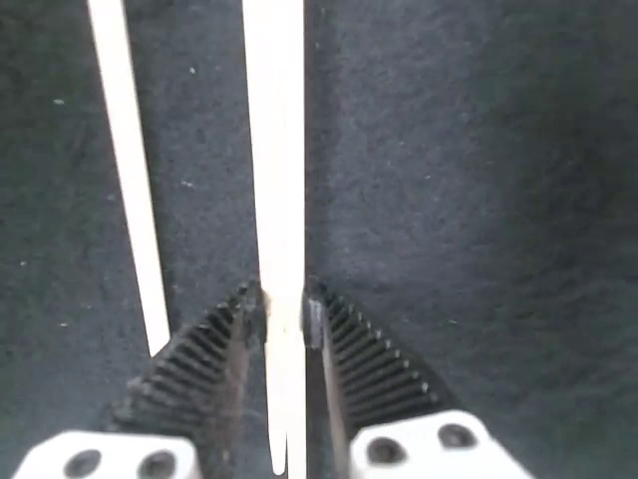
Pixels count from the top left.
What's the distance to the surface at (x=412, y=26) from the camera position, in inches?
3.9 in

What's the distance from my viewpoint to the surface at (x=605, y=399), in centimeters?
14.5 cm

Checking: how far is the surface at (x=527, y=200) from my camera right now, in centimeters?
11.4 cm

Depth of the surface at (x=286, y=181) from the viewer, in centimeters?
11.2 cm

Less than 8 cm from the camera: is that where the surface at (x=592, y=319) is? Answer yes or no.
no

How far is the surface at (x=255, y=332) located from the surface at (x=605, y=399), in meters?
0.116 m

